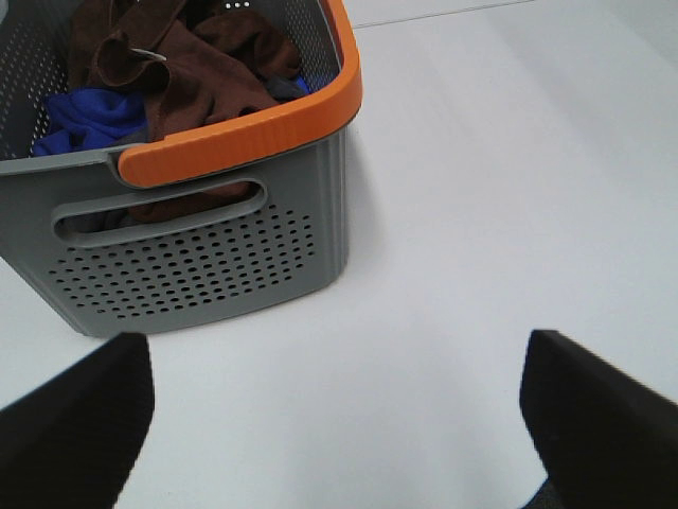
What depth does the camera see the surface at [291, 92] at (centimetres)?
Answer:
49.5 centimetres
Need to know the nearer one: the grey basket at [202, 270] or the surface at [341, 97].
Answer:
the surface at [341, 97]
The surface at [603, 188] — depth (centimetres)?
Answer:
49.4 centimetres
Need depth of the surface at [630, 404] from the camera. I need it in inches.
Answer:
3.4 inches
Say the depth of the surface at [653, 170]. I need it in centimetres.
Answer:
50.6 centimetres
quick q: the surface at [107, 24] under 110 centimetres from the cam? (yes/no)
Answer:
yes
